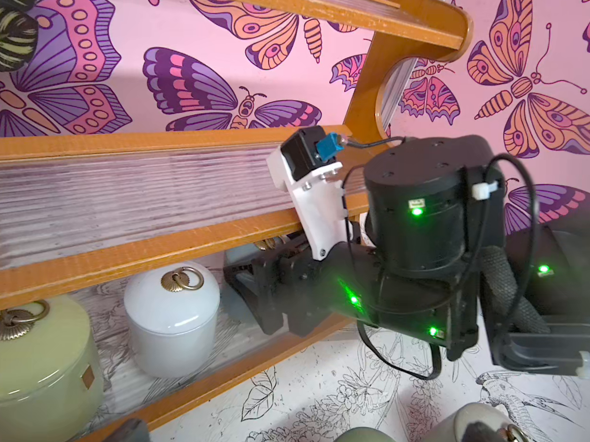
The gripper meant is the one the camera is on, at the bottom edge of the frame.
Prompt: Lateral offset direction of the yellow-green tea canister at [13, 369] relative to the TCP: left or right?
Response: left

Prompt: What depth would a depth sensor at the camera report for the yellow-green tea canister at [13, 369]? Roughly is fine.
Response: roughly 0.19 m

